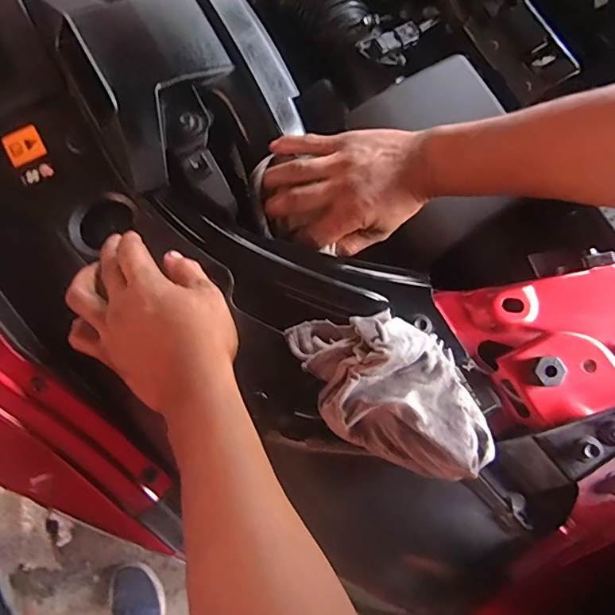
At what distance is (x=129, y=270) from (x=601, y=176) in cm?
34.2

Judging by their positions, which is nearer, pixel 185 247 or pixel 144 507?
pixel 144 507

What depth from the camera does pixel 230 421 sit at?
31.3 centimetres

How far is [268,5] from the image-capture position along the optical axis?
58.4 centimetres

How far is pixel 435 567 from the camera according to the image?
36.0cm

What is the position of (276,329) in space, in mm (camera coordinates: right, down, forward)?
(-24, 17, 385)

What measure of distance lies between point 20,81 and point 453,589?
1.892 feet

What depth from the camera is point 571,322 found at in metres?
0.38

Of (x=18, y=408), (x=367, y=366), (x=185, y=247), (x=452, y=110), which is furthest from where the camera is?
(x=452, y=110)

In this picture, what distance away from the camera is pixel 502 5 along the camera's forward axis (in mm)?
498

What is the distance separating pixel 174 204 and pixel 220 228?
0.05 meters

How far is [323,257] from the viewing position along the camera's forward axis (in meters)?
0.41

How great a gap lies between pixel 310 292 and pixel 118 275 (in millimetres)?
147

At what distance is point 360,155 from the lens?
0.42 m

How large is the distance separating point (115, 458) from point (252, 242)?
0.20m

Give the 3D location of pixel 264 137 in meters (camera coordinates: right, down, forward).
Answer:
(-0.041, -0.163, 0.463)

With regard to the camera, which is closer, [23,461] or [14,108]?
[23,461]

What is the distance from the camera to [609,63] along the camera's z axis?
0.51m

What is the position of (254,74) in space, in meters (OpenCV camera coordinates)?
(-0.050, -0.221, 0.459)

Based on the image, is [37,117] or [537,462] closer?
[537,462]

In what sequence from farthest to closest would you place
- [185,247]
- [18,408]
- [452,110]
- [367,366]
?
1. [452,110]
2. [185,247]
3. [18,408]
4. [367,366]

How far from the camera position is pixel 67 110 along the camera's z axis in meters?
0.45

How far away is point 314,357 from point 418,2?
479 millimetres
